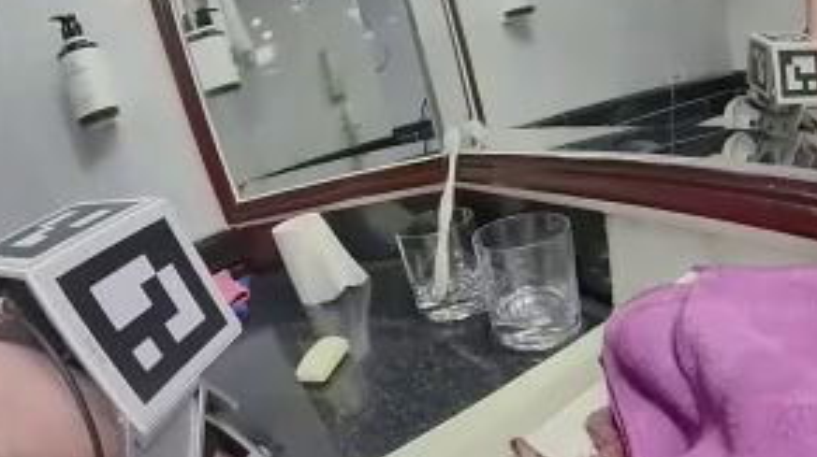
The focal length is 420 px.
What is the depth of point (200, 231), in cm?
63.5
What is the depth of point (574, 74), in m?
0.914
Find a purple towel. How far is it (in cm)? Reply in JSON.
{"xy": [801, 413], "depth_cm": 9.4}
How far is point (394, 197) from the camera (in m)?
0.533
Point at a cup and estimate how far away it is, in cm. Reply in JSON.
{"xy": [526, 256], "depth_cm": 30.0}
